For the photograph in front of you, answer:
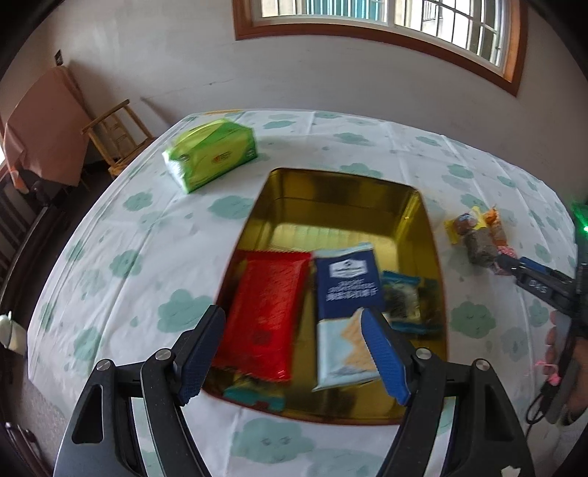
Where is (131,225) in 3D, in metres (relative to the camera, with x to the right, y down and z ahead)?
(-0.241, -0.036, 0.274)

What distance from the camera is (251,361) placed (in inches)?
5.60

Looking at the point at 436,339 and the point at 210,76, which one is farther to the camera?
the point at 210,76

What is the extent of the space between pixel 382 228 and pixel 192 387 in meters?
0.249

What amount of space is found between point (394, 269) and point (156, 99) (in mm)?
1656

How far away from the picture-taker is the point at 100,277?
0.728 feet

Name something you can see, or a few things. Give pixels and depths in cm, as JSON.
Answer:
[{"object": "green tissue pack", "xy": [210, 156], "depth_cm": 29.2}, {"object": "red packet", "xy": [270, 312], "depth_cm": 16.3}, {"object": "blue cracker packet", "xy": [346, 286], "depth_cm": 17.2}, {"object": "wooden chair", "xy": [118, 136], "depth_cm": 101.1}, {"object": "small dark packet", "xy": [404, 301], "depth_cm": 17.9}, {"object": "open gold tin", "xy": [415, 206], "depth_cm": 23.0}]

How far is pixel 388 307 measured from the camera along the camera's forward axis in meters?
0.184

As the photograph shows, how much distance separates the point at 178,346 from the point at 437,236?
293 mm

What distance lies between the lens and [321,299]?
17.1 cm

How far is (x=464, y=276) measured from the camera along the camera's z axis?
0.693ft

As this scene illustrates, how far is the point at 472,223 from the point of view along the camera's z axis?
21.7 cm

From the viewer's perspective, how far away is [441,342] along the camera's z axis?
0.438 feet

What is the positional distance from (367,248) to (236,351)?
136 millimetres

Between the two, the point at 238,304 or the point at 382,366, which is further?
the point at 238,304

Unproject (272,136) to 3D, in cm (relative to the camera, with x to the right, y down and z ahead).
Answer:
(-3.9, -21.8, 39.8)

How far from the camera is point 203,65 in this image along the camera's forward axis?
34.28 inches
